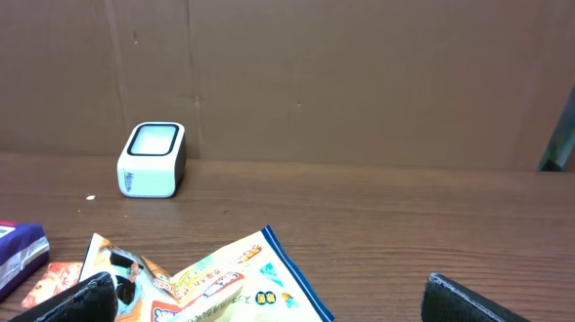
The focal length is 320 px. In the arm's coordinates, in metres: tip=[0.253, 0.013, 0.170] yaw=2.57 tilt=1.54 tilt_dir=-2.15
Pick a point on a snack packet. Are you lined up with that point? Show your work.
Snack packet: at (238, 301)
Where the gripper would land, going straight down: below the picture
Gap right in the picture: about -0.023 m
Gap up in the picture: about 0.123 m
Picture right, in the arm's axes = (cos(yaw), sin(yaw)) = (cos(2.57), sin(2.57)) = (-0.841, 0.541)
Picture up, in the arm's axes = (-sin(yaw), cos(yaw)) = (-0.541, -0.841)
Move = gap right * picture right + gap up * picture up = -0.023 * (-0.841, 0.541) + 0.123 * (-0.541, -0.841) = (-0.047, -0.116) m
New position = tip + move = (0.253, 0.013) + (-0.047, -0.116) = (0.206, -0.103) m
Length of the move = sqrt((-0.047)^2 + (-0.116)^2) = 0.125 m
Lined up (within 0.02 m)? 0.125 >= 0.02, so no
